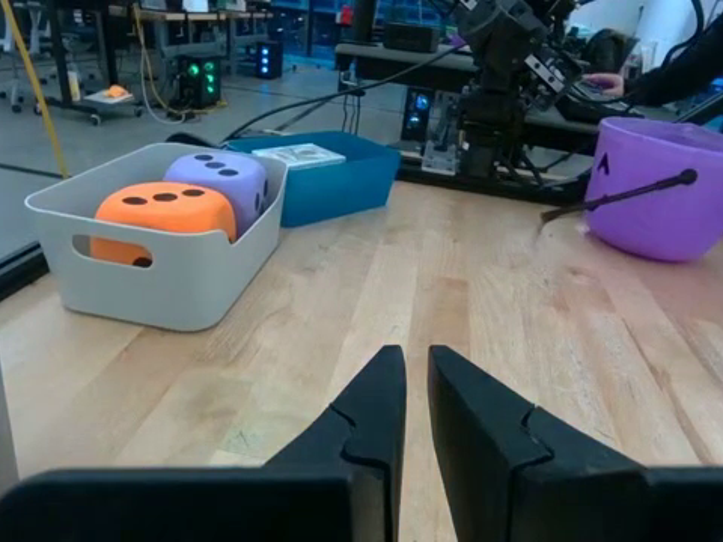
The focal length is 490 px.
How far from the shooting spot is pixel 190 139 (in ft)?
2.239

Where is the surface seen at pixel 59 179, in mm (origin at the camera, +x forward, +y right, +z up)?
(2901, -1798, 542)

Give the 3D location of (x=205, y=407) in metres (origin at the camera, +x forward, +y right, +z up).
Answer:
(0.289, -0.092, -0.081)

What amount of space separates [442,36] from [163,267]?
3.244ft

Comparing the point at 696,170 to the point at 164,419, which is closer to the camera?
the point at 164,419

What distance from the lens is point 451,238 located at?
1.835 feet

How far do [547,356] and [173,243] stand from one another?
283mm

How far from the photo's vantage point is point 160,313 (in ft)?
1.124

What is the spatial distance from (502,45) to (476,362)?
0.333 metres

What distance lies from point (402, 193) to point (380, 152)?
7.2cm

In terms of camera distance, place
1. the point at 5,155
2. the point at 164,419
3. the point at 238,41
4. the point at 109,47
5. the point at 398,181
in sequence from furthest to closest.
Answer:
the point at 238,41 → the point at 109,47 → the point at 5,155 → the point at 398,181 → the point at 164,419

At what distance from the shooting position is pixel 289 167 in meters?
0.490

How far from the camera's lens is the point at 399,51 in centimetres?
107.9

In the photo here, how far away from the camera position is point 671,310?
0.460 m

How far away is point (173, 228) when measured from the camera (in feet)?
1.088

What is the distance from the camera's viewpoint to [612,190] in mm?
535

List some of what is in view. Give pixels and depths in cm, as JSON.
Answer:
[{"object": "purple bowl", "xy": [675, 184], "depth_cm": 49.4}]

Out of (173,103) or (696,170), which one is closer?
(696,170)
